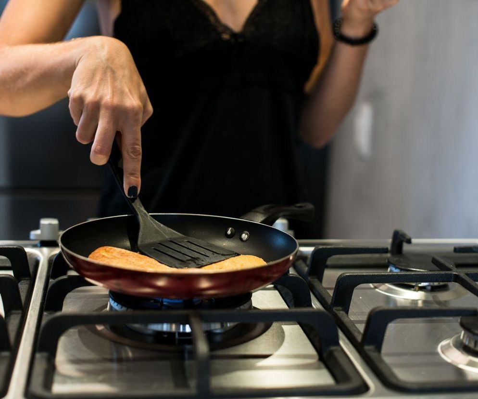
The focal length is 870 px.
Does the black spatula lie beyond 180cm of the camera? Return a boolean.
False
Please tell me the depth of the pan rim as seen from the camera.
75.2cm
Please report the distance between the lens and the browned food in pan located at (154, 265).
85.9cm
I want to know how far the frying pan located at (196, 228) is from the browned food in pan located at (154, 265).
13.5cm
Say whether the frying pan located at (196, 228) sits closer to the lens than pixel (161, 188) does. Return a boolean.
True
